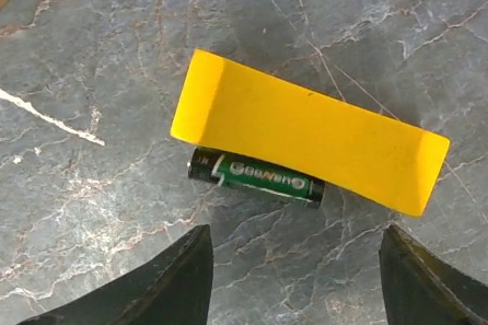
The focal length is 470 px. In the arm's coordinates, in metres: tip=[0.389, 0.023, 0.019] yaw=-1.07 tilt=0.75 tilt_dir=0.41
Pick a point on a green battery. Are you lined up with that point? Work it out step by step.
Green battery: at (256, 178)
Going straight down, the gripper lands at: (294, 226)
Offset right in the image ≈ -0.013 m
Offset up in the image ≈ 0.018 m
Image right, in the arm's axes = (cos(yaw), sin(yaw)) = (cos(-1.07), sin(-1.07)) = (0.480, -0.877)
Image up, in the arm's axes = (-sin(yaw), cos(yaw)) = (0.877, 0.480)
Move = offset right × image right + offset up × image up = -0.013 × (0.480, -0.877) + 0.018 × (0.877, 0.480) = (0.010, 0.020) m
New position = tip + move = (0.389, 0.023) + (0.010, 0.020) = (0.399, 0.043) m
Length of the move = √(0.010² + 0.020²) = 0.022 m
Lined up (within 0.02 m)? 0.022 ≥ 0.02, so no
